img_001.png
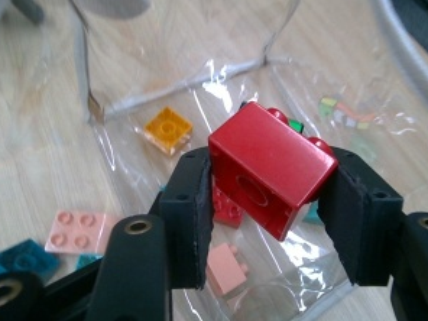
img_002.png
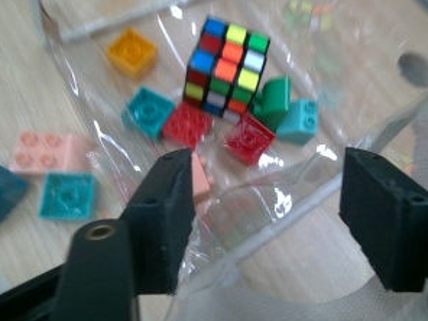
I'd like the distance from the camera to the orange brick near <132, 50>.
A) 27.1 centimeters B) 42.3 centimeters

A)

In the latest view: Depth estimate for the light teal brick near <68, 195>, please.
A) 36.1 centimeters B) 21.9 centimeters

B)

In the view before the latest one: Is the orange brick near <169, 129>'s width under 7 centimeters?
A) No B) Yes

B)

